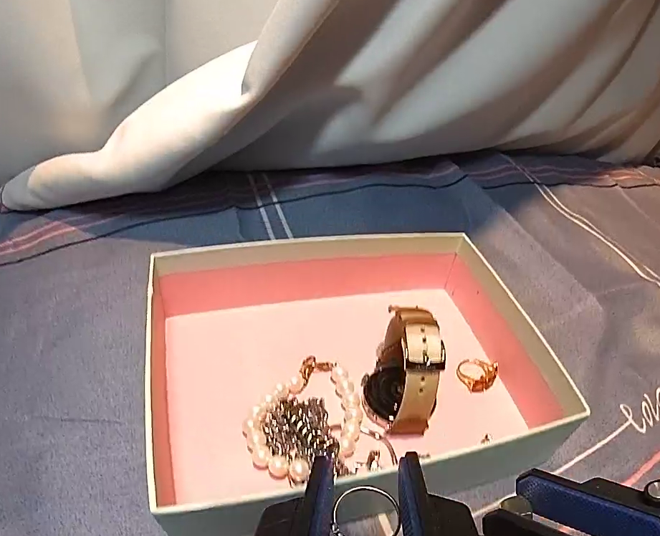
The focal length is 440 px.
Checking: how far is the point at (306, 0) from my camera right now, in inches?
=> About 8 in
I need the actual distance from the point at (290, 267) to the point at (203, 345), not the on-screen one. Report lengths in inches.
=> About 3 in
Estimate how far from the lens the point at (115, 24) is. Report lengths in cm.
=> About 30 cm
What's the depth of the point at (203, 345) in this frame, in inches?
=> About 10 in
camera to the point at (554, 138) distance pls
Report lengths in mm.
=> About 484 mm
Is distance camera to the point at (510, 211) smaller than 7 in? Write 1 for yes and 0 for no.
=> 0
